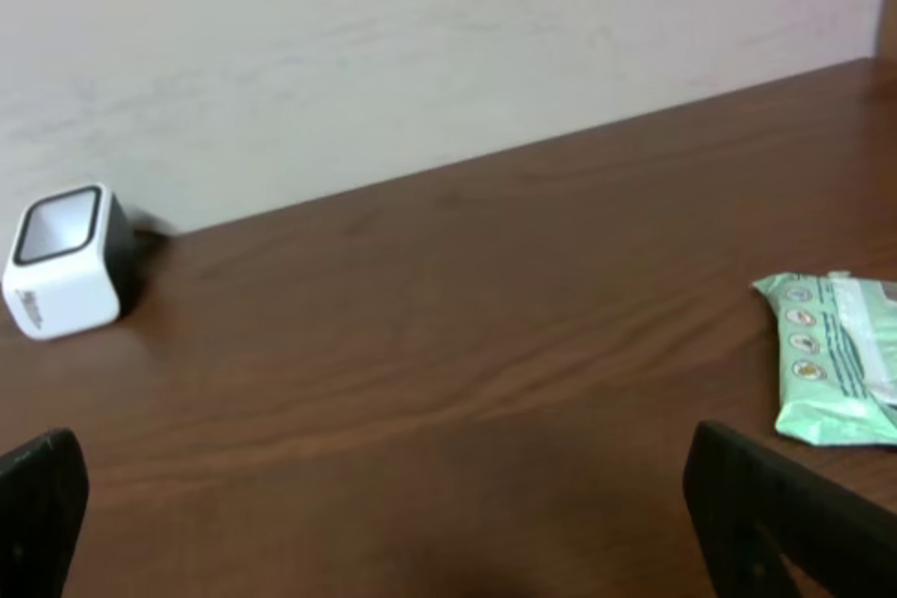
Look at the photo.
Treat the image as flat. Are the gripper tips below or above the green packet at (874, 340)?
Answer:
Below.
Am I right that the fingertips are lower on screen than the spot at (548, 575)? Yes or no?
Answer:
No.
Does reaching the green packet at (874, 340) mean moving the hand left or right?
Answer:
Right.
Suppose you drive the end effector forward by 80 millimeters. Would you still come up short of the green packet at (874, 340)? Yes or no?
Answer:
Yes.
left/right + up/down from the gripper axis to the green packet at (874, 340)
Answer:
230 millimeters right, 75 millimeters down.
